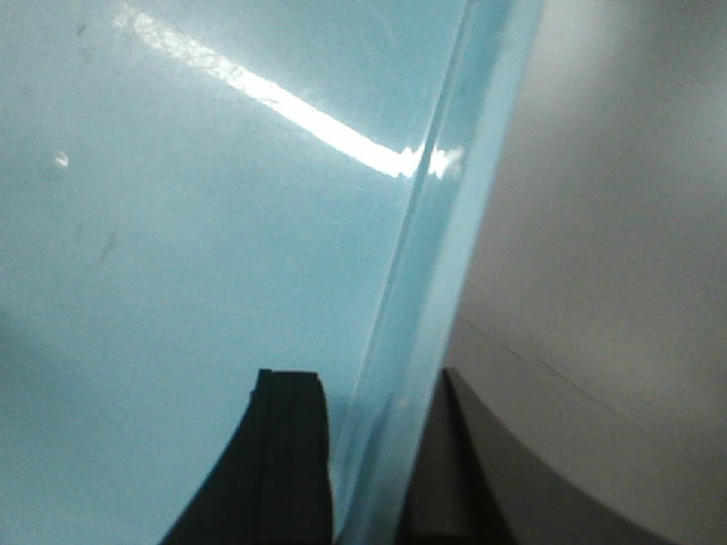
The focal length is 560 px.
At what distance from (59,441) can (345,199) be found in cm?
11.9

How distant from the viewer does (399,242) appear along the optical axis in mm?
180

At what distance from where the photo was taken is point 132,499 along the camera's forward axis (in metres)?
0.178

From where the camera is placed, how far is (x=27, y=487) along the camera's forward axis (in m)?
0.175

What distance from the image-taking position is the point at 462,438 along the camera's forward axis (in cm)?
9.2

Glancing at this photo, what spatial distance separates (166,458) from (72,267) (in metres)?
0.067

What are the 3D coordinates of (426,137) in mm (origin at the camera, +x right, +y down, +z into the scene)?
(21, -38, 182)

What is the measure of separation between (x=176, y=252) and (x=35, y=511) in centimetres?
8.9

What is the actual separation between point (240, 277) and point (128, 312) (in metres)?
0.037

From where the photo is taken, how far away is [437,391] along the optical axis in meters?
0.111

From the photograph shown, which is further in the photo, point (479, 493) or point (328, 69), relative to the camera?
point (328, 69)

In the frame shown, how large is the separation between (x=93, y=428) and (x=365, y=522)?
124 millimetres

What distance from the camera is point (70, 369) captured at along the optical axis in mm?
176

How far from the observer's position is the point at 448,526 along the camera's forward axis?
0.078 metres

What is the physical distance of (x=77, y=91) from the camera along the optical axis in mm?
177

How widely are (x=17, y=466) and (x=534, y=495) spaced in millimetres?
169

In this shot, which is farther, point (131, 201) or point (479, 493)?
point (131, 201)

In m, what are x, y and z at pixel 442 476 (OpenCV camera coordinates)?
(0.012, 0.034, 0.087)

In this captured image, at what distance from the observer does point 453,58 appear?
0.184 meters

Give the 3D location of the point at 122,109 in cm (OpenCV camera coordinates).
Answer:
(-7.6, -4.6, 18.0)
